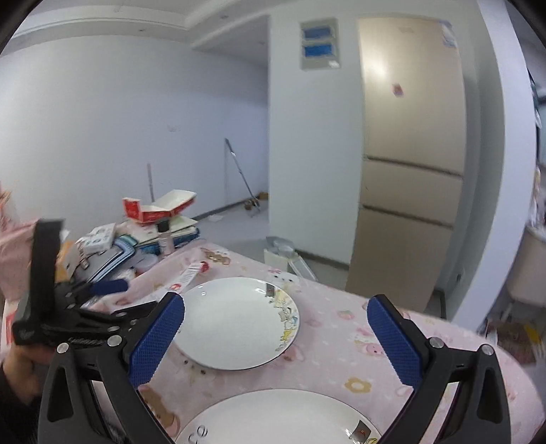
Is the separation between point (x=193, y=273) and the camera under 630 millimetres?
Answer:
Yep.
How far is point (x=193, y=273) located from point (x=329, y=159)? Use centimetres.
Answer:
Approximately 144.5 centimetres.
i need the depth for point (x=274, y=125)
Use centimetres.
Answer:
Depth: 177.5 centimetres.
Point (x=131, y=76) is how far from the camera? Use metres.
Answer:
Roughly 1.597 metres from the viewpoint.
